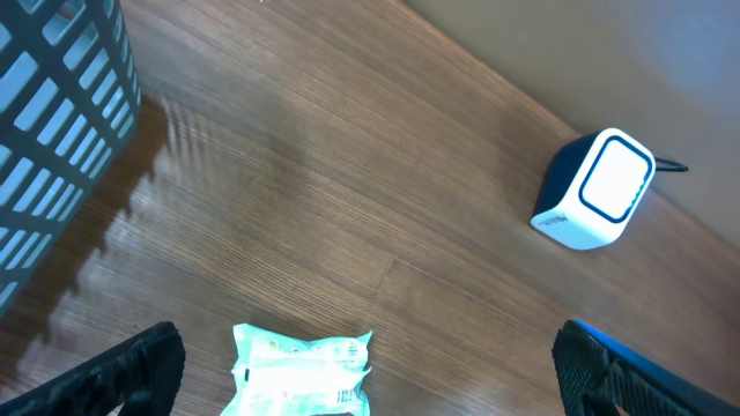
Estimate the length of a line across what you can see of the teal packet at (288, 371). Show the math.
Real size ~ 11.4 cm
Endpoints: (232, 369), (365, 376)
Apparent size = sqrt((365 - 232)**2 + (376 - 369)**2) = 133 px
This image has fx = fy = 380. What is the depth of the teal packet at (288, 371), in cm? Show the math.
Depth = focal length * real size / apparent size = 380 * 11.4 / 133 = 32.6 cm
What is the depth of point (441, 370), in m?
0.39
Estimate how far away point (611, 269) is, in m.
0.48
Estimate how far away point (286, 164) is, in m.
0.38
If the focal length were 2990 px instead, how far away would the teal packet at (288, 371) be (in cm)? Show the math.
Depth = focal length * real size / apparent size = 2990 * 11.4 / 133 = 256.3 cm
